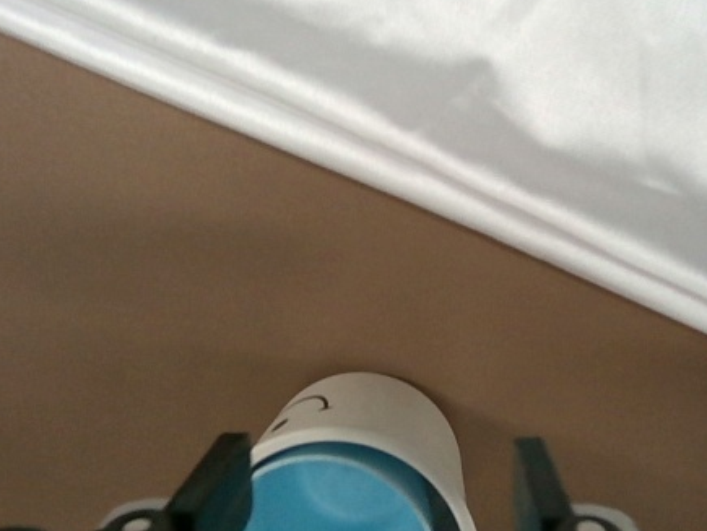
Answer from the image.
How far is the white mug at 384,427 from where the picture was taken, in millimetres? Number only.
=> 209
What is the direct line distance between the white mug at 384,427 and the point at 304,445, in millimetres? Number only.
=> 27
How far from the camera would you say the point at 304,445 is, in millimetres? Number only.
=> 202
